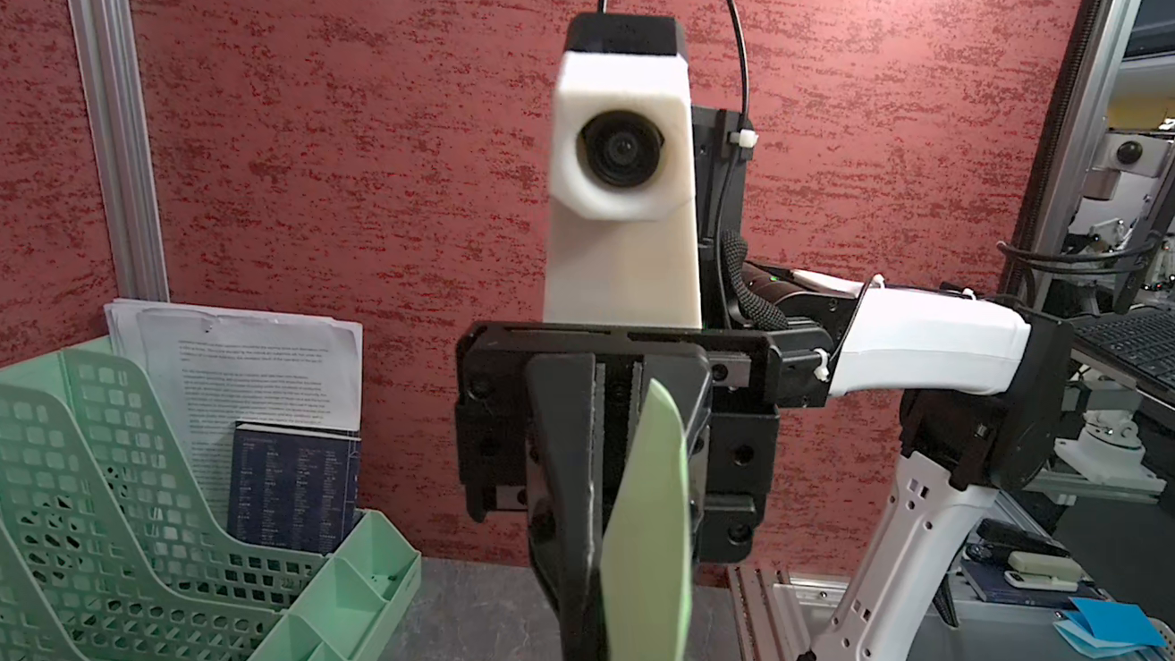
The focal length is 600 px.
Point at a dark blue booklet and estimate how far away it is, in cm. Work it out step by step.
Position in the image: (294, 464)
Opposite edges: (290, 547), (300, 427)
Span in pixels = sqrt((300 - 290)^2 + (547 - 427)^2) = 120 px
True span: about 12.8 cm
Distance from the camera = focal length * true span / span in pixels = 600 * 12.8 / 120 = 64.0 cm
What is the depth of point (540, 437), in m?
0.148
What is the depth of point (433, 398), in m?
0.760
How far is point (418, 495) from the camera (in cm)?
80.3
